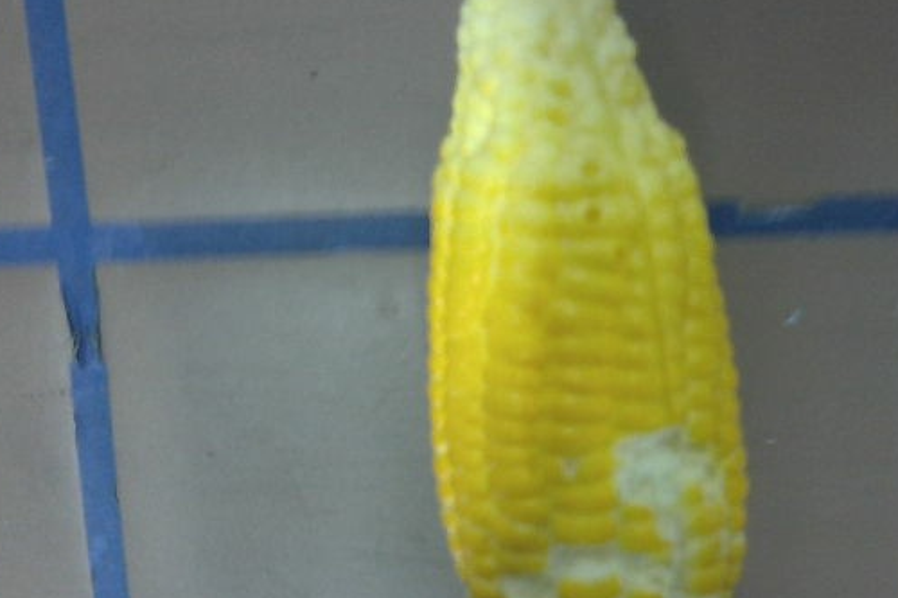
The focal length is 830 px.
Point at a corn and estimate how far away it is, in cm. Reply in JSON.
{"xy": [588, 439], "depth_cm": 11.5}
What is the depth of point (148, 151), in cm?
22.0
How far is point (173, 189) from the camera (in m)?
0.222
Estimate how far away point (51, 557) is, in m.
0.240
